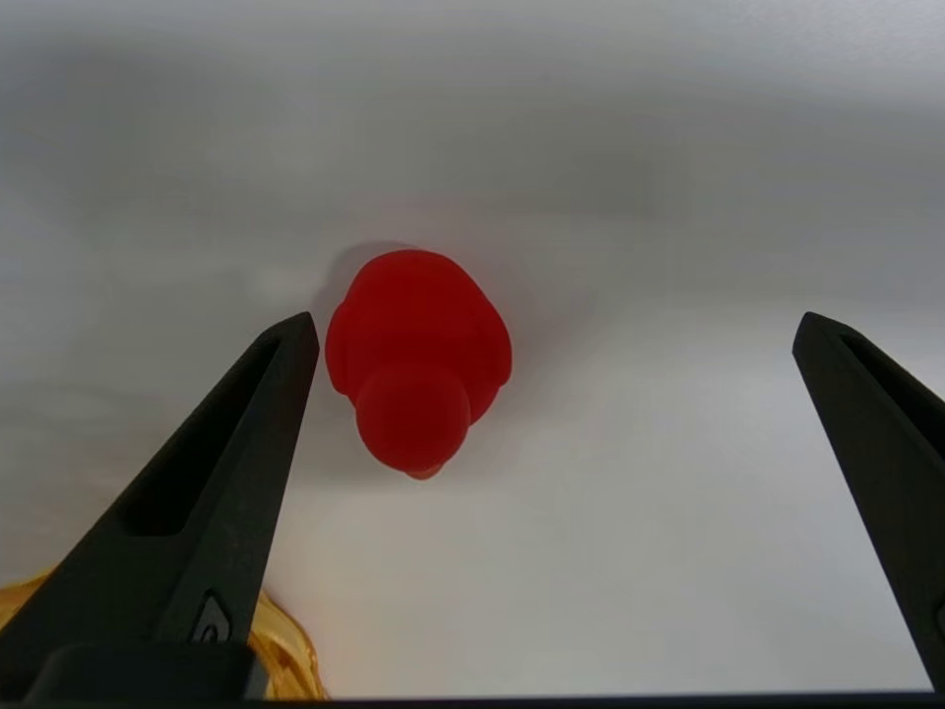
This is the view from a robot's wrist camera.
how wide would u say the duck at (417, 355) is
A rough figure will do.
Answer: 4 centimeters
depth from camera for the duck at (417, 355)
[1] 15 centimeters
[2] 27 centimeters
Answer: 1
